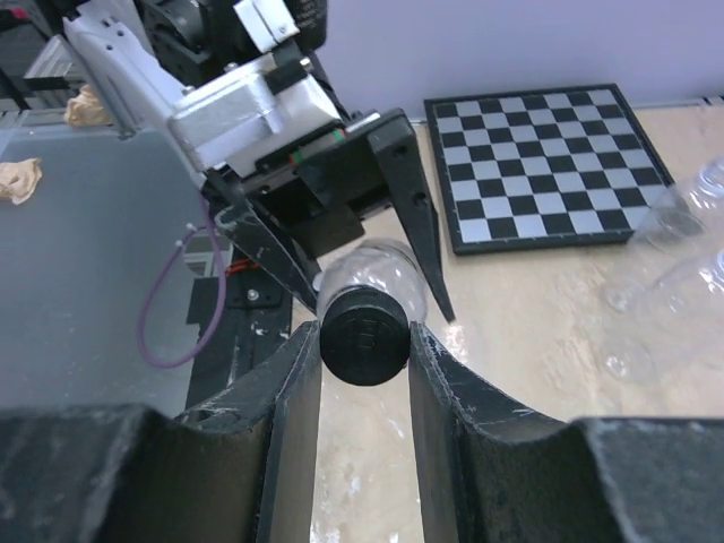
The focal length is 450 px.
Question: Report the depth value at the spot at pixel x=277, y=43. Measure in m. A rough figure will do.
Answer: 0.17 m.

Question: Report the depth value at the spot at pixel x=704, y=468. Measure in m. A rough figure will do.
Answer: 0.03 m.

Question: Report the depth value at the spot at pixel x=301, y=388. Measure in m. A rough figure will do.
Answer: 0.09 m.

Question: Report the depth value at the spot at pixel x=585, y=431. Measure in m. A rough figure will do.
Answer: 0.03 m.

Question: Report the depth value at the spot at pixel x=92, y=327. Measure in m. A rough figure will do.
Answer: 0.54 m.

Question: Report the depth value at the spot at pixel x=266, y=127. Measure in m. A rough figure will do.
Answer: 0.17 m.

